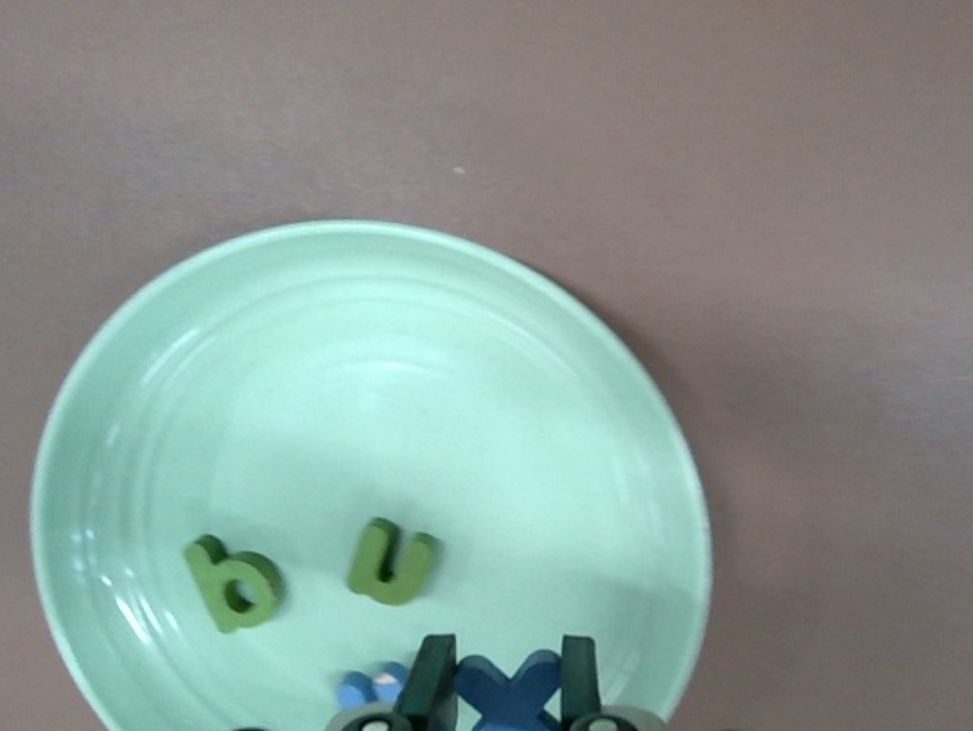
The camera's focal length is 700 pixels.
Operator: Let me know whether the green plate exceeds 4 inches in width.
Robot: yes
Operator: Between the blue cross at [510, 704] and the green plate, which is at greater depth?
Robot: green plate
